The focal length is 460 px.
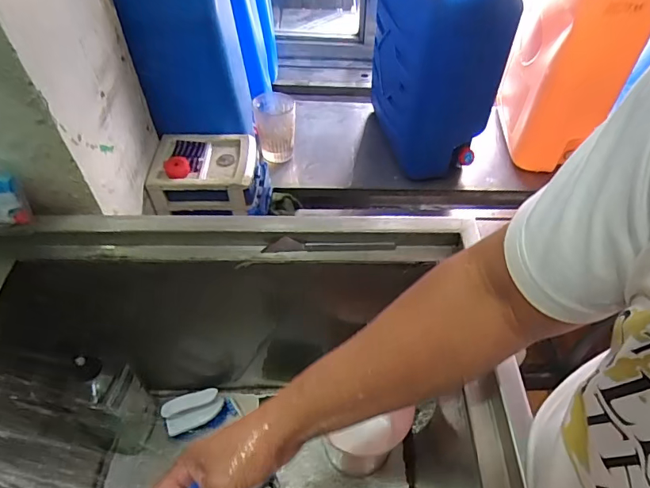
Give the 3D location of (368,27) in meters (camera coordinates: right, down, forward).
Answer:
(0.125, -0.598, 1.269)

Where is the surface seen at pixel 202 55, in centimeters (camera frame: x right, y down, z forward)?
(-18.9, -29.7, 74.8)

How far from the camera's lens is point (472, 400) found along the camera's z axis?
0.45 metres

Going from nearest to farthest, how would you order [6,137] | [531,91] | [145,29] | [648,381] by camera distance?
[648,381], [6,137], [145,29], [531,91]

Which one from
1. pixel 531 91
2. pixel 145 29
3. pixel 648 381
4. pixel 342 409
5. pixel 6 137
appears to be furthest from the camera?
pixel 531 91

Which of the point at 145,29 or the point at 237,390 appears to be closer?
the point at 145,29

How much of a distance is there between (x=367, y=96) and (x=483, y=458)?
0.96m

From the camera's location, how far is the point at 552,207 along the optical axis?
28.9cm

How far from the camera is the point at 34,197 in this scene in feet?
1.91

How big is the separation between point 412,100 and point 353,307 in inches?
18.33

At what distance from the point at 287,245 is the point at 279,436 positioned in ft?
0.83

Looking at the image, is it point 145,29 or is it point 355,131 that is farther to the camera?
point 355,131

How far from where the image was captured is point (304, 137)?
1047mm

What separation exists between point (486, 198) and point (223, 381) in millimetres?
676

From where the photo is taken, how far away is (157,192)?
0.75 m

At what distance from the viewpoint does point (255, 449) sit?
0.36 metres

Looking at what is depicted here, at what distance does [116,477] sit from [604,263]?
0.79 meters

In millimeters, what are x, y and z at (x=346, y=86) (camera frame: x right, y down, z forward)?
(61, -414, 1212)

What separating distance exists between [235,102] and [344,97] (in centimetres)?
42.2

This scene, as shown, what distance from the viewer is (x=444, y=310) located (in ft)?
1.17

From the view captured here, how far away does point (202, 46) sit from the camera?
73.5 centimetres

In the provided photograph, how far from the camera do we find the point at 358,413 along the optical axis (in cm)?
37.7

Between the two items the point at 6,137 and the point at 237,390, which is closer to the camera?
the point at 6,137
